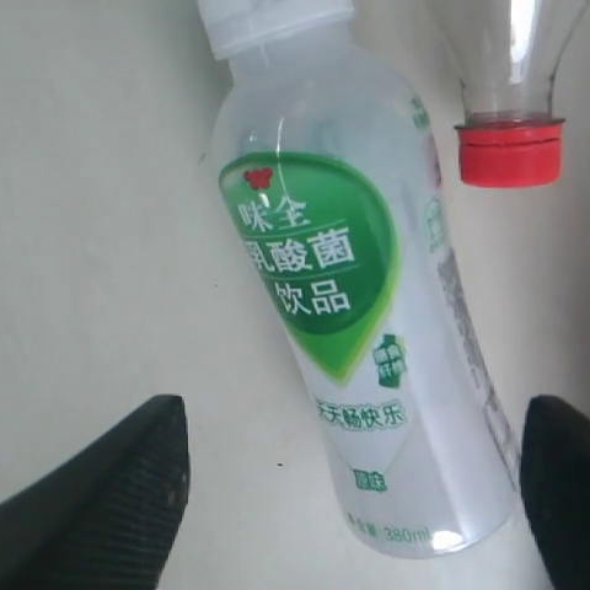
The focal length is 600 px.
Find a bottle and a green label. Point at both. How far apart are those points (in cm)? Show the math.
Bottle: at (323, 153), depth ~ 14.9 cm
Green label: at (312, 220), depth ~ 15.2 cm
Difference across the image ~ 1.7 cm
Depth difference = 15.2 - 14.9 = 0.3 cm
Straight-line distance = sqrt(difference across the image**2 + depth difference**2) = sqrt(1.7**2 + 0.3**2) = 1.7 cm
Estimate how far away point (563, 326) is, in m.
0.243
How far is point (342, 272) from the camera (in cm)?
15.7
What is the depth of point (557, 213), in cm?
23.0
